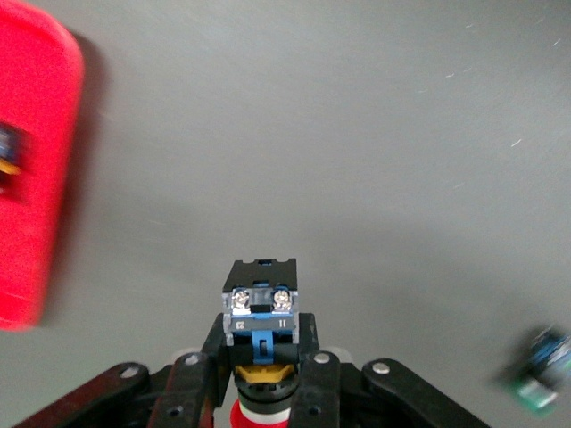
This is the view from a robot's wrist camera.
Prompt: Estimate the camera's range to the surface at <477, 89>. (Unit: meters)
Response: 0.294 m

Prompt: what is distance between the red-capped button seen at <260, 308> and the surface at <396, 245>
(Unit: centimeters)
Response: 24.6 cm

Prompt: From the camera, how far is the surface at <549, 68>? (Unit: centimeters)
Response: 28.4 cm

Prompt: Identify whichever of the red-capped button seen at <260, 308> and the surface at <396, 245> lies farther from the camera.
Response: The surface at <396, 245>

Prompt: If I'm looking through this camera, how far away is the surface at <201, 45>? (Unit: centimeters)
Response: 30.9 cm

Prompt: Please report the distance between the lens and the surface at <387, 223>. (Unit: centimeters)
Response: 33.4 cm

